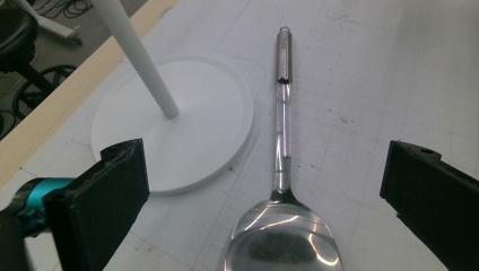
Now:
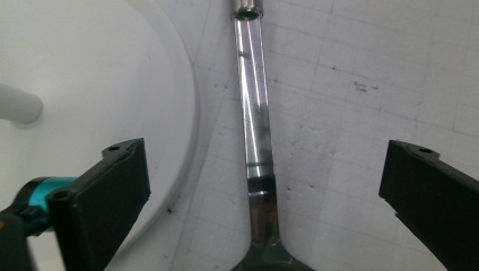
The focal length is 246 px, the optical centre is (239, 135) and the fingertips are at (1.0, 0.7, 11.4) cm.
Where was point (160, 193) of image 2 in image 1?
[225, 159]
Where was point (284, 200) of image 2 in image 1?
[295, 172]
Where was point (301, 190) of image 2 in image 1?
[305, 167]
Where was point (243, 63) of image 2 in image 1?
[279, 103]
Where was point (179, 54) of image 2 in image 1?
[248, 96]
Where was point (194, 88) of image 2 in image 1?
[253, 113]
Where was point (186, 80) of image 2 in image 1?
[250, 107]
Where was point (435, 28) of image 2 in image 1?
[388, 96]
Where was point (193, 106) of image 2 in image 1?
[252, 119]
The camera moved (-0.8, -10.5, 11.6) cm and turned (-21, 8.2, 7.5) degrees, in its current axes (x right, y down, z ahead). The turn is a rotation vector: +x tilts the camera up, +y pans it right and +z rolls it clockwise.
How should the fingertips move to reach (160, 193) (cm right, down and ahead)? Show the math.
Match in image 1: (225, 159)
Lens distortion: small
Without the rotation = (225, 159) rotated by (21, -8.2, -7.5) degrees = (185, 71)
Shift in y = 71 - 193 = -122 px
Pixels from centre = 71 - 135 = -64 px
Depth = (focal length * move down - pixels from centre * move ahead) / shift = (246 * (-10.5) - (-64) * 11.6) / (-122) = (-2583 - (-742.4)) / (-122) = -1840.6 / (-122) = 15.1 cm
Right of the camera = (x - centre x) * depth / focal length = (160 - 239) * 15.1 / 246 = -4.8 cm
Down from the camera = (y - centre y) * depth / focal length = (193 - 135) * 15.1 / 246 = 3.6 cm
From the fingertips = (right, down, depth) - fingertips = (-4.8, 3.6, 15.1) - (1.0, 0.7, 11.4) = (-5.8, 2.9, 3.7) cm
Between the fingers? no
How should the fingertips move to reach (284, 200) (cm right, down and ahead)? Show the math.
Match in image 1: (295, 172)
Lens distortion: small
Without the rotation = (295, 172) rotated by (21, -8.2, -7.5) degrees = (258, 76)
Shift in y = 76 - 200 = -124 px
Pixels from centre = 76 - 135 = -59 px
Depth = (focal length * move down - pixels from centre * move ahead) / shift = (246 * (-10.5) - (-59) * 11.6) / (-124) = (-2583 - (-684.4)) / (-124) = -1898.6 / (-124) = 15.3 cm
Right of the camera = (x - centre x) * depth / focal length = (284 - 239) * 15.3 / 246 = 2.8 cm
Down from the camera = (y - centre y) * depth / focal length = (200 - 135) * 15.3 / 246 = 4.0 cm
From the fingertips = (right, down, depth) - fingertips = (2.8, 4.0, 15.3) - (1.0, 0.7, 11.4) = (1.8, 3.3, 3.9) cm
Between the fingers? no
